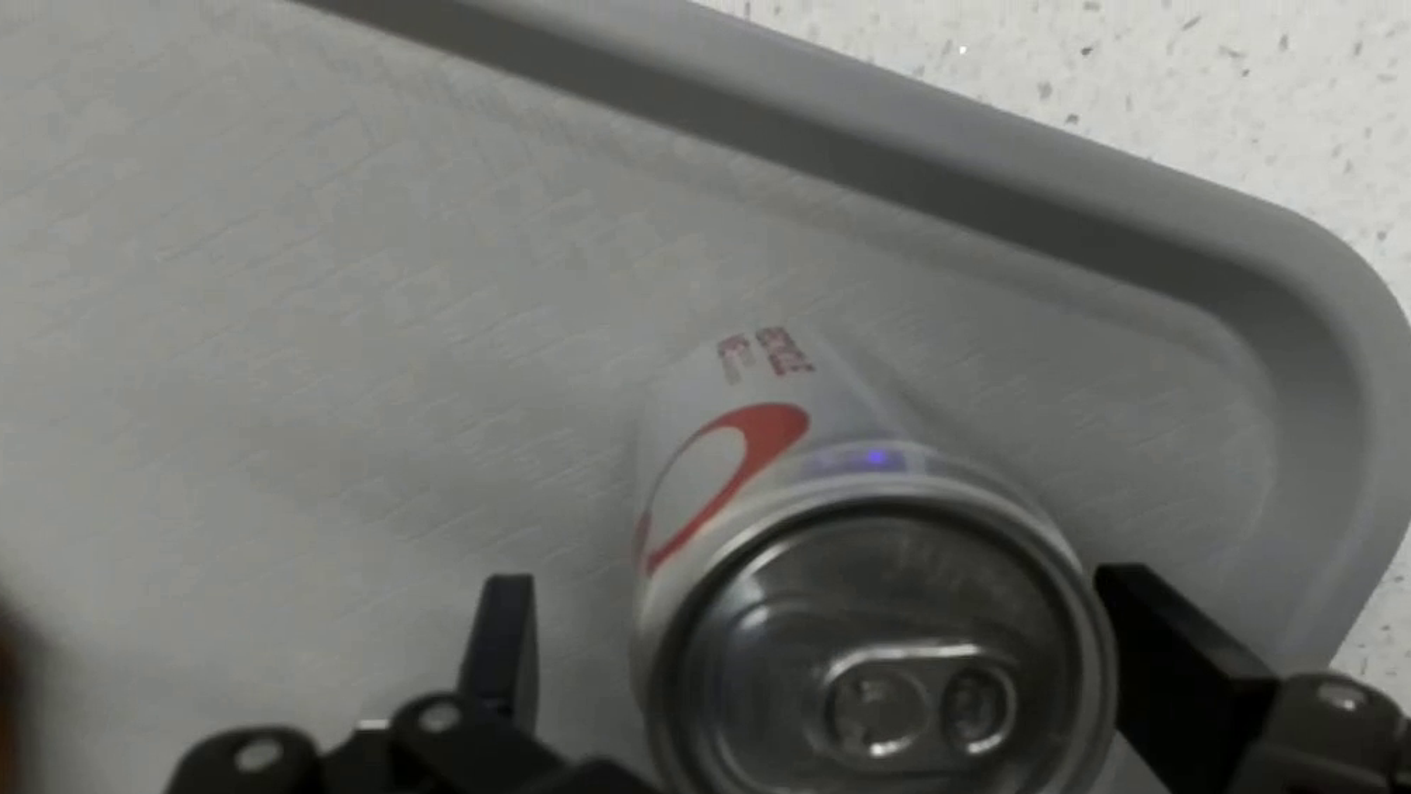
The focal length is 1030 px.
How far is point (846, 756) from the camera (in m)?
0.120
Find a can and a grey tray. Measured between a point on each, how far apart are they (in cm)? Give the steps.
Can: pixel (874, 658), depth ≈ 11.5 cm
Grey tray: pixel (245, 278), depth ≈ 20.6 cm
Offset in the image plane ≈ 12.1 cm
Depth offset = 20.6 − 11.5 = 9.1 cm
Total distance = √(offset in the image plane² + depth offset²) = √(12.1² + 9.1²) = 15.1 cm
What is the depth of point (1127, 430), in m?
0.216
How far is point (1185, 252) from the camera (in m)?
0.191
